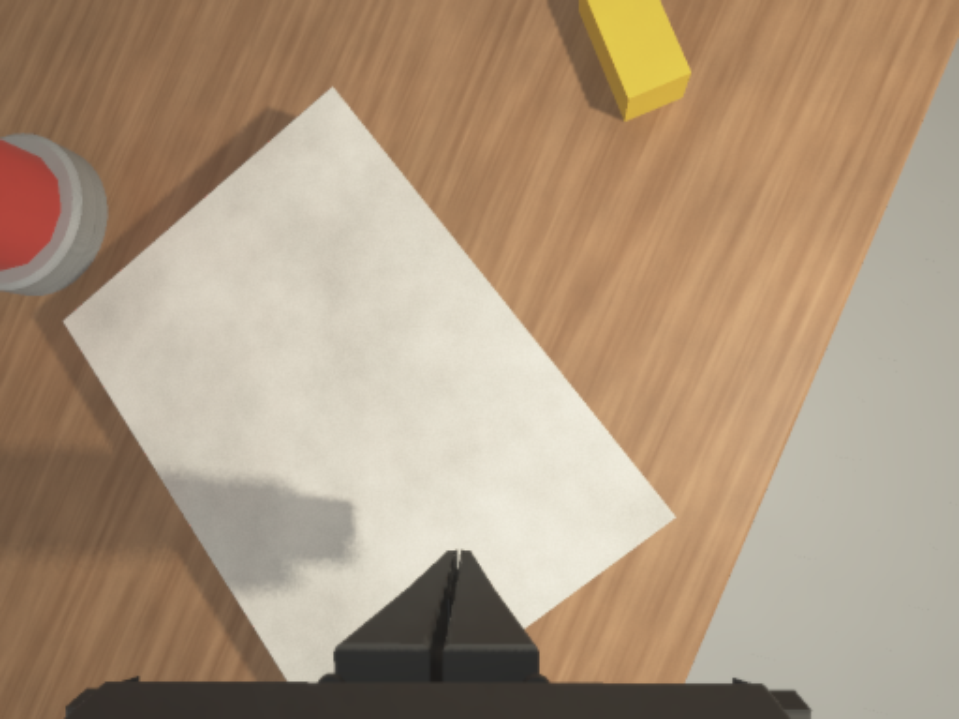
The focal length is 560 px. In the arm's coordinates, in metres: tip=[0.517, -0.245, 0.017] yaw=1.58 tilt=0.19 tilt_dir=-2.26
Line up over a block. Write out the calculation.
Block: at (635, 53)
Going straight down, the gripper lands at: (485, 532)
Offset right in the image ≈ 0.065 m
Offset up in the image ≈ 0.209 m
Image right, in the arm's axes = (cos(yaw), sin(yaw)) = (cos(1.58), sin(1.58)) = (-0.009, 1.000)
Image up, in the arm's axes = (-sin(yaw), cos(yaw)) = (-1.000, -0.009)
Move = offset right × image right + offset up × image up = 0.065 × (-0.009, 1.000) + 0.209 × (-1.000, -0.009) = (-0.210, 0.063) m
Target = tip + move = (0.517, -0.245) + (-0.210, 0.063) = (0.307, -0.182) m
Length of the move = √((-0.210)² + 0.063²) = 0.219 m
Lined up before the move (within 0.02 m)? 0.219 ≥ 0.02, so no
